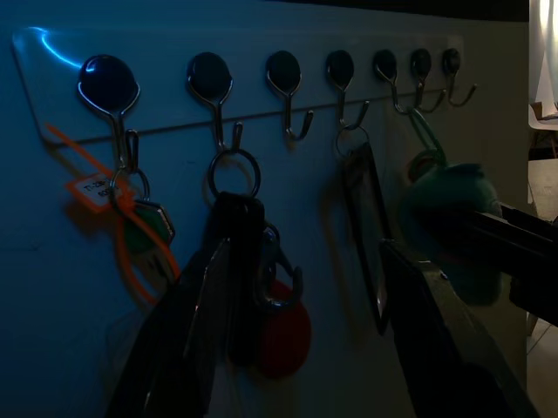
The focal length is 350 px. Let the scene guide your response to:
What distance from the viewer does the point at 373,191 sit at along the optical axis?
234mm

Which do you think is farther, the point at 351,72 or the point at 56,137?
the point at 351,72

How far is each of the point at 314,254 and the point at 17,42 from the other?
0.160 metres

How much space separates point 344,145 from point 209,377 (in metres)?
0.162

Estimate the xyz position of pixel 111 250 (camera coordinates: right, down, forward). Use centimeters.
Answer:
(-6.2, 1.5, 12.9)

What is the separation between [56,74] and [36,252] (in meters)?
0.060

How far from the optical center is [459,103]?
0.961 feet

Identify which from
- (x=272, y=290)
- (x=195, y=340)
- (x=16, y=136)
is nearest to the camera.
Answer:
(x=195, y=340)

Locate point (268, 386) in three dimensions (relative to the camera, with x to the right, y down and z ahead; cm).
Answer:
(-0.4, 9.5, 18.9)

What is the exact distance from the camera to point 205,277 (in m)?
0.086

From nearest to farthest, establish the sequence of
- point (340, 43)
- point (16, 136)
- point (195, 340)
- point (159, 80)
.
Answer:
point (195, 340) < point (16, 136) < point (159, 80) < point (340, 43)

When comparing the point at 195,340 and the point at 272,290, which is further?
the point at 272,290

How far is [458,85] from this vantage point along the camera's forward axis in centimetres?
29.1

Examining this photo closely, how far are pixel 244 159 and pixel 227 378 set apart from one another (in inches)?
4.25

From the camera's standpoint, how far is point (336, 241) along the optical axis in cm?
21.5

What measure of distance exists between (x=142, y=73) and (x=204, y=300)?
9.5cm

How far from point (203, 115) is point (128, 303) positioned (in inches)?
3.24

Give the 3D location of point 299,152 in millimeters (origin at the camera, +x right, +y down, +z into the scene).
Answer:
(12, -31, 187)

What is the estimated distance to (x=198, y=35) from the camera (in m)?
0.146

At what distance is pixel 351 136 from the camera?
8.44 inches

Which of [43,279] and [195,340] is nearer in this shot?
[195,340]

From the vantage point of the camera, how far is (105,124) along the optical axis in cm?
12.5

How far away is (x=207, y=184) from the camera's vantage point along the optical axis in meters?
0.154
